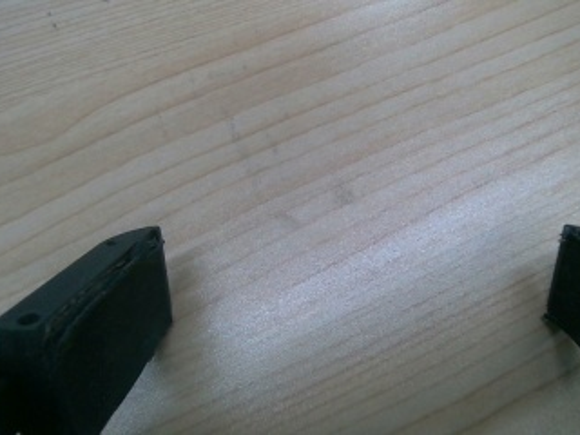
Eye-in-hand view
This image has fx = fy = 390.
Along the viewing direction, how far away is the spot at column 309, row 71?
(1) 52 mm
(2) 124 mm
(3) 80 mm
2
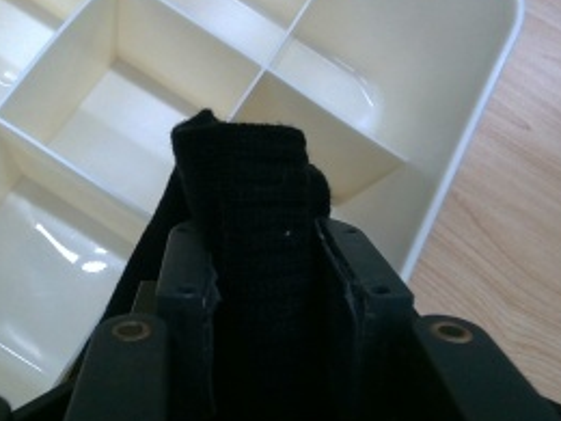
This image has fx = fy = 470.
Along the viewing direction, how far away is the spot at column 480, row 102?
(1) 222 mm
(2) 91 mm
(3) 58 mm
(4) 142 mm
4
